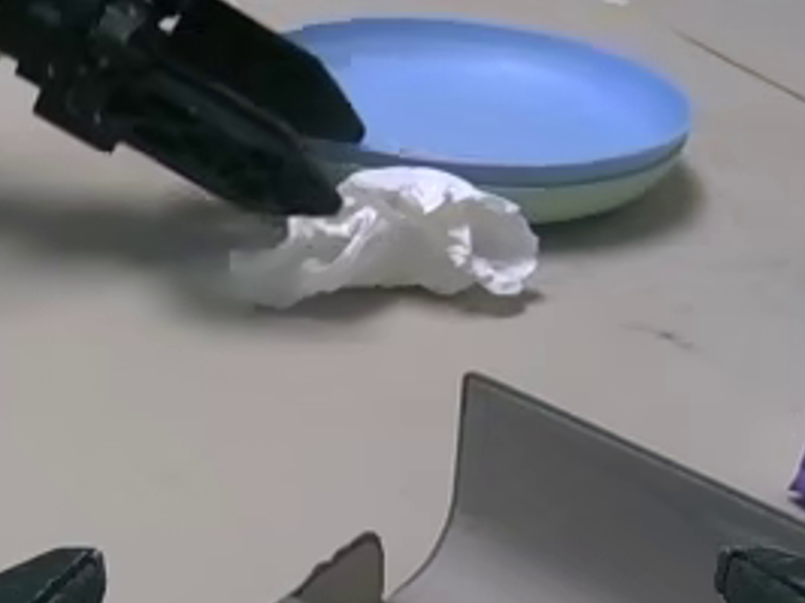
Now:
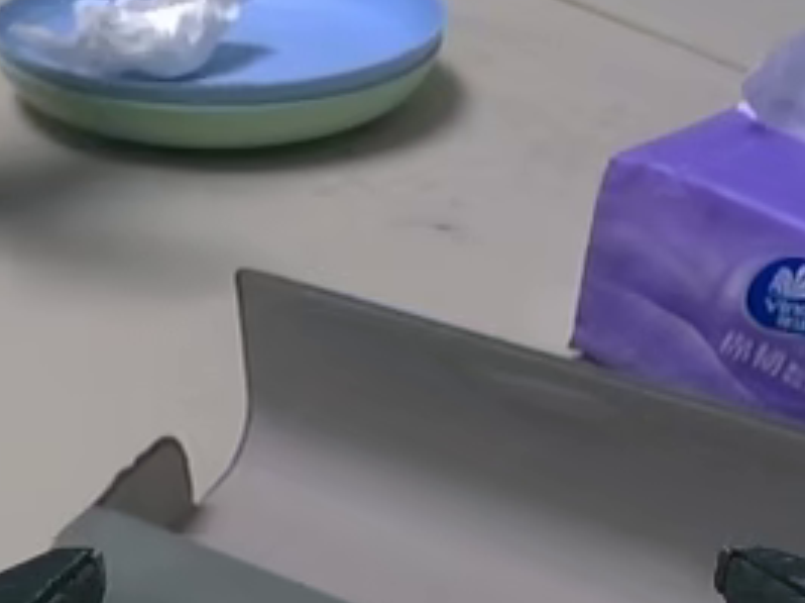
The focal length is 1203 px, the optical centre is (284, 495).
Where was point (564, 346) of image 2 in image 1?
[783, 488]
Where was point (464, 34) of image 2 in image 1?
[707, 132]
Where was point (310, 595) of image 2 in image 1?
out of view
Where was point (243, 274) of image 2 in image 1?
[471, 378]
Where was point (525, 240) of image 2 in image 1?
[752, 363]
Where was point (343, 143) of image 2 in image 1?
[570, 234]
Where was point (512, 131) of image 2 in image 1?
[749, 242]
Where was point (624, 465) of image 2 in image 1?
out of view
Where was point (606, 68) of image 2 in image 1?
out of view
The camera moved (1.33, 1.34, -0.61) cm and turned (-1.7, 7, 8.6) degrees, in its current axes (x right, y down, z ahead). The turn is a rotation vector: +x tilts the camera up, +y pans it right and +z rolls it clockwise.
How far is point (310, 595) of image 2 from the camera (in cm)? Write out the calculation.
Same point in image 1: out of view, so can't triangulate
Estimated depth ≈ 23.0 cm
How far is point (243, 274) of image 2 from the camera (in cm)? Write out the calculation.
Same point in image 1: (471, 378)
Lens distortion: small
Without the rotation = (471, 378) rotated by (1.7, -7, -8.6) degrees = (301, 328)
Shift in x = 301 - 243 = 58 px
Pixels from centre = 301 - 284 = 17 px
Depth = (focal length * move right - pixels from centre * move ahead) / shift = (1203 * 1.33 - 17 * (-0.61)) / 58 = (1599.99 - (-10.37)) / 58 = 1610.36 / 58 = 27.8 cm
